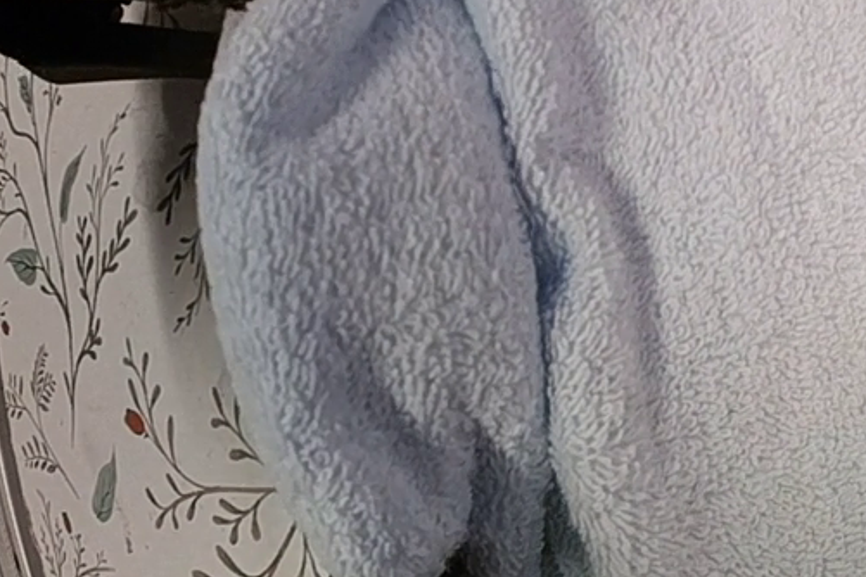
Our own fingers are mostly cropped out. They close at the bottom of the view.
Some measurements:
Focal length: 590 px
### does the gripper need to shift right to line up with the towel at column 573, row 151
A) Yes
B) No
A) Yes

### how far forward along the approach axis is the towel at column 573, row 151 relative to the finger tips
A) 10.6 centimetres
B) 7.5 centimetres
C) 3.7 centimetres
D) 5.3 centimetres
C) 3.7 centimetres

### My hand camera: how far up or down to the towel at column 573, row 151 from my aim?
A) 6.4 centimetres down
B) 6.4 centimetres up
B) 6.4 centimetres up

